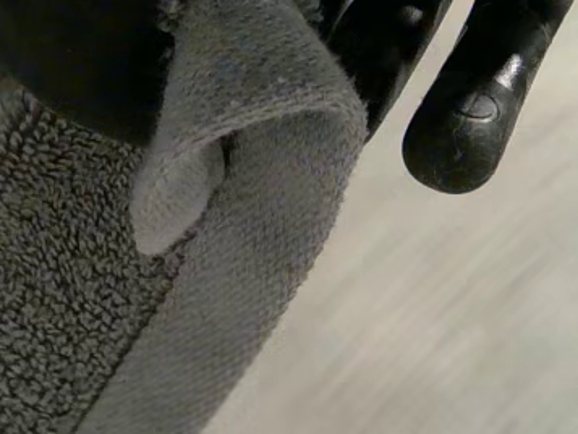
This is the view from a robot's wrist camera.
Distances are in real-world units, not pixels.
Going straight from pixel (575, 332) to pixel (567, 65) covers 0.28 m.
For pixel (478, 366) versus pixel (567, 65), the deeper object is pixel (567, 65).
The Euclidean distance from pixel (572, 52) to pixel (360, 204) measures 0.29 m.
